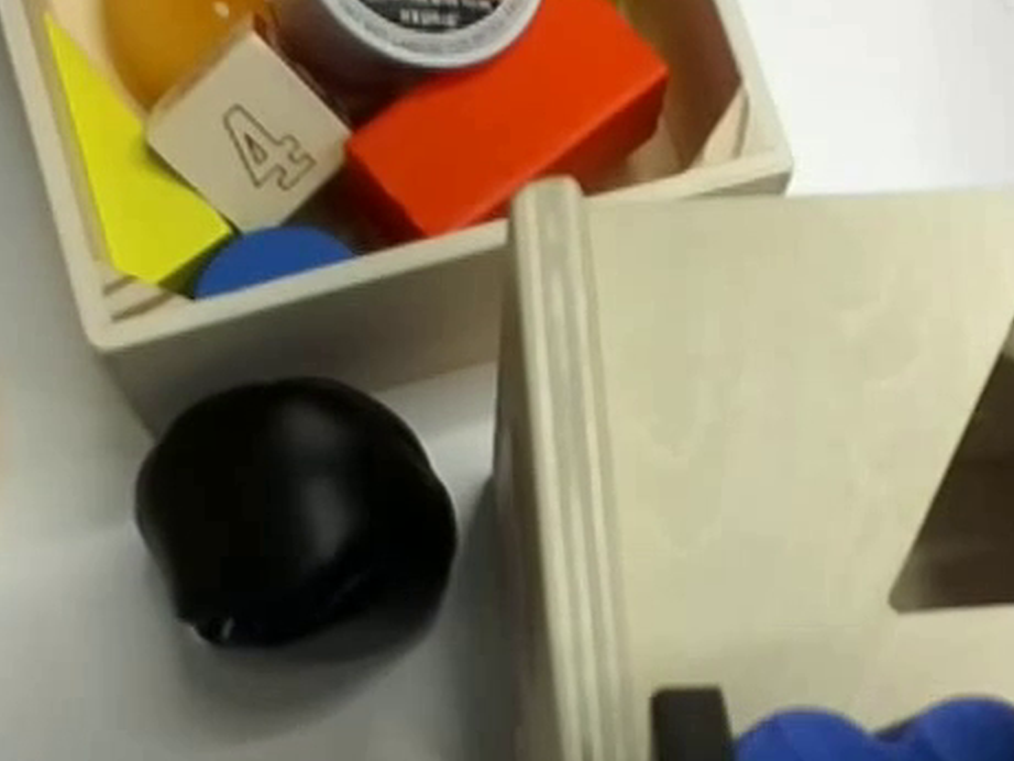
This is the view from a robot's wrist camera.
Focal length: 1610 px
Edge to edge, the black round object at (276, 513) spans 2.2 in.
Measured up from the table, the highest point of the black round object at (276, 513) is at 2.0 in.
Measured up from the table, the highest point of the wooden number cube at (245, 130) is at 1.9 in.
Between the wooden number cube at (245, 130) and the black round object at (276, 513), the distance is 3.2 in.
